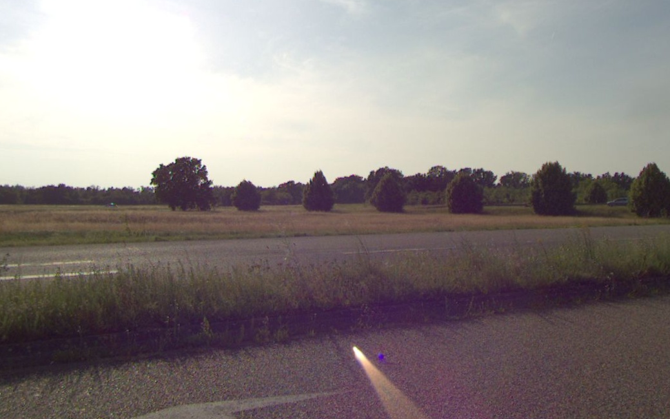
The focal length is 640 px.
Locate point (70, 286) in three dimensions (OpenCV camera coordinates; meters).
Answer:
(-2.52, 0.71, 5.87)

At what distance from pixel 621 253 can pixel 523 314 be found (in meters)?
3.88

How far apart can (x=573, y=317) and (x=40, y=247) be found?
10189mm

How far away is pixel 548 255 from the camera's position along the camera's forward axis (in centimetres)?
1002

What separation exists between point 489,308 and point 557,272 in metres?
2.02

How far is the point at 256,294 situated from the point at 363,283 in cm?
138

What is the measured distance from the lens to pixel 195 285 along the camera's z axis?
6707 millimetres

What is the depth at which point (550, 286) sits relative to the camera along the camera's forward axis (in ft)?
29.4

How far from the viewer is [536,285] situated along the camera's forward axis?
8881 mm

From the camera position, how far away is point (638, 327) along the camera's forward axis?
7.12m

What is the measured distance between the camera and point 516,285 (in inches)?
343

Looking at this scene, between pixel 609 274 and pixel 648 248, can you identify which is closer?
pixel 609 274

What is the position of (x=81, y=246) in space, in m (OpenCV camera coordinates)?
(-5.45, 0.76, 13.22)

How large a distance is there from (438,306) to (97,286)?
3863 millimetres

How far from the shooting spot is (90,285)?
6072 mm

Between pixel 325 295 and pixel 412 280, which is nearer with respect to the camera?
pixel 325 295

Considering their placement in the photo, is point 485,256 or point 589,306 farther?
point 485,256

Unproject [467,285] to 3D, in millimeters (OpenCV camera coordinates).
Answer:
(1670, 925, 8351)

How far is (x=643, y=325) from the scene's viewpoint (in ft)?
23.6

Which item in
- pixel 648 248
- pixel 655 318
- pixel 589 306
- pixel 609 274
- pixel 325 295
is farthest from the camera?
pixel 648 248

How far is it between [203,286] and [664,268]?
25.3 ft

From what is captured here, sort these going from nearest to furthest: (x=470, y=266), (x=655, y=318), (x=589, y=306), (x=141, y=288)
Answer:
(x=141, y=288)
(x=655, y=318)
(x=589, y=306)
(x=470, y=266)

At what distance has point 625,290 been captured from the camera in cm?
942
